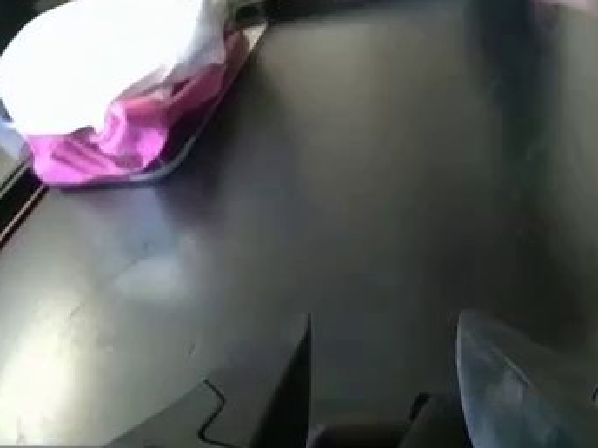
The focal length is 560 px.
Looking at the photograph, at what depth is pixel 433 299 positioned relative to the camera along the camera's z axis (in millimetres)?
254

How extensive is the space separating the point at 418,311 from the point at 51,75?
30.6 cm

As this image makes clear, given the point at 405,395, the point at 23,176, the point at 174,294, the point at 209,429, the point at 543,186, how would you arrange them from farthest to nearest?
the point at 23,176, the point at 174,294, the point at 543,186, the point at 405,395, the point at 209,429

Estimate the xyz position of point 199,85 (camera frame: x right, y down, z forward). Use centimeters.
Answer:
(-7.7, -10.7, 44.9)

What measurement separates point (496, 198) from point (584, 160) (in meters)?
0.05

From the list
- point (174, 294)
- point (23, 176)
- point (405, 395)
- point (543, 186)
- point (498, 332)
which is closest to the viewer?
point (498, 332)

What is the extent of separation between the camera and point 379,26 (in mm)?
464

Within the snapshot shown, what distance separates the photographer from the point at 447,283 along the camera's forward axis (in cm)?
25.7

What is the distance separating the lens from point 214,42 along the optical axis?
466mm

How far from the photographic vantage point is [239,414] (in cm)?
6.6

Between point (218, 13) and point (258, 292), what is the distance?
0.27 m

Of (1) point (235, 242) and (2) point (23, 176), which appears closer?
(1) point (235, 242)

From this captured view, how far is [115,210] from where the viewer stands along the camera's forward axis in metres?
0.43

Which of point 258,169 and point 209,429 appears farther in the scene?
point 258,169

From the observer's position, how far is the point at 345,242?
304 mm

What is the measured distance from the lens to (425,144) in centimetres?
33.4

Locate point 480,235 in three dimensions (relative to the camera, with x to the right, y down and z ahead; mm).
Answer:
(89, 6, 269)

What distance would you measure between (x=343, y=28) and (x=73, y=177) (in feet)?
0.83

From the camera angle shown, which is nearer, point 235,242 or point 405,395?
point 405,395

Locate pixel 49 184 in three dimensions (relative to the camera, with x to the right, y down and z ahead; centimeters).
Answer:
(-21.3, -3.3, 50.1)

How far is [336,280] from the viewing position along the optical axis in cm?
28.7

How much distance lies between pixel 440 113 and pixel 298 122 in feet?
0.35

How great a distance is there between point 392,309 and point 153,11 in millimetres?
283
